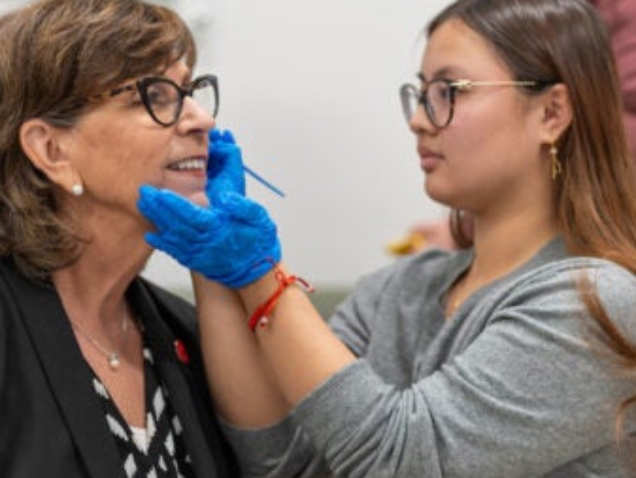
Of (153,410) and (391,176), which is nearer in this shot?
(153,410)

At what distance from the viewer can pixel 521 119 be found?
1.99 metres

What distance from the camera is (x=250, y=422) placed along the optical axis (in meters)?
1.97

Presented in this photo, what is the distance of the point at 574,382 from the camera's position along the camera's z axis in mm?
1818

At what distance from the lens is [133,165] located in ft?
6.07

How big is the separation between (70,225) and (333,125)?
1.69 meters

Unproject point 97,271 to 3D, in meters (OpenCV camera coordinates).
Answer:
(-0.27, 0.04, 1.88)

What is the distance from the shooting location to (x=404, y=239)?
3380mm

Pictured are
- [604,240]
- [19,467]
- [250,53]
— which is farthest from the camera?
[250,53]

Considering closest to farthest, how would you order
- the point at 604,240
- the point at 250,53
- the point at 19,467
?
the point at 19,467, the point at 604,240, the point at 250,53

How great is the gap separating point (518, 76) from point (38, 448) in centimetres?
79

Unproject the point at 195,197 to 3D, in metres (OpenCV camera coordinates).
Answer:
(-0.15, -0.05, 1.89)

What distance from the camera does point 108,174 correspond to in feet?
6.06

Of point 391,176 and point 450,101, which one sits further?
point 391,176

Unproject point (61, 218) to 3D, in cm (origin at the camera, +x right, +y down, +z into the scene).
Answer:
(-31, -3, 186)

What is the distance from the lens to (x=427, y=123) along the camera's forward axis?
6.65 ft

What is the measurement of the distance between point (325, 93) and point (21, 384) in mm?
1885

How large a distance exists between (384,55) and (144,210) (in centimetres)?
178

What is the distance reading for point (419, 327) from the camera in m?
2.09

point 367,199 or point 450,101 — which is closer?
point 450,101

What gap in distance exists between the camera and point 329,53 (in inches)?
138

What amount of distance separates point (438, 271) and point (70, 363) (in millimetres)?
622

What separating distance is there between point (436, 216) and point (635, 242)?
1627 millimetres
